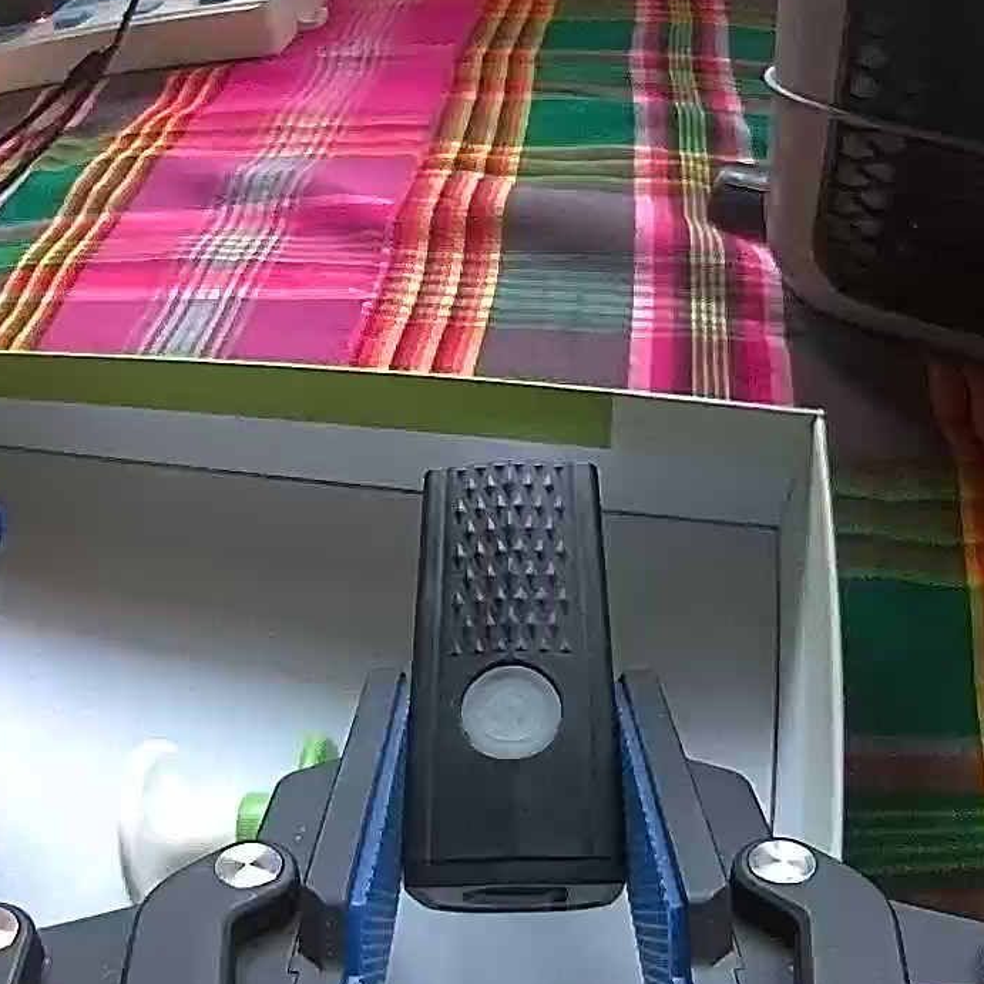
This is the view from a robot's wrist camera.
Operator: will need to grip the round button at (511, 714), how wide is it
[cm]
Robot: 1.3 cm
Operator: distance from the round button at (511, 714) to the power strip at (242, 6), in cm?
Robot: 32.9 cm
